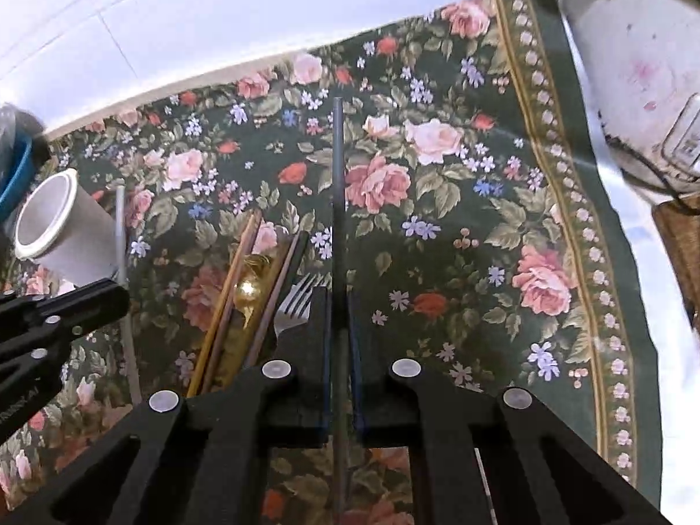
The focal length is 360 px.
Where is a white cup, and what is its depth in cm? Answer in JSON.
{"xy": [64, 229], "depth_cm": 24.1}
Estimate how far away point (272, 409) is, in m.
0.070
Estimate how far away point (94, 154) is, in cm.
43.7
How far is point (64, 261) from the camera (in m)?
0.256
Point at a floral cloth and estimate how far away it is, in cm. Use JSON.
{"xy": [492, 261], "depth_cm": 24.6}
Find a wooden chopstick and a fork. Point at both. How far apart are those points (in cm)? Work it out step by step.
Wooden chopstick: at (250, 229), depth ≈ 30.5 cm
Fork: at (292, 313), depth ≈ 24.4 cm
Offset in the image plane ≈ 7.0 cm
Depth offset = 30.5 - 24.4 = 6.1 cm
Distance = √(offset in the image plane² + depth offset²) = √(7.0² + 6.1²) = 9.3 cm
